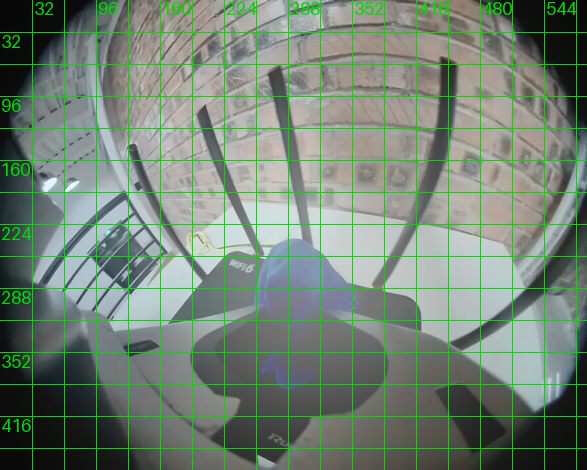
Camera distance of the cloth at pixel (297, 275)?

about 8.9 cm

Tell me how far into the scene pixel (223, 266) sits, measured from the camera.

about 18.3 cm

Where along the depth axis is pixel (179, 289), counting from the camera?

about 21.2 cm

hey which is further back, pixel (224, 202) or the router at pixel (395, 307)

pixel (224, 202)

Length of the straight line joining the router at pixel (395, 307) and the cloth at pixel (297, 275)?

about 11.0 cm

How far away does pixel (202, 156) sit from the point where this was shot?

about 39.8 cm

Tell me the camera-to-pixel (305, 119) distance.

about 22.7 cm

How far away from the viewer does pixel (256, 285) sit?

about 15.4 cm

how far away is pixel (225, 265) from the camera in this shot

about 18.3 cm

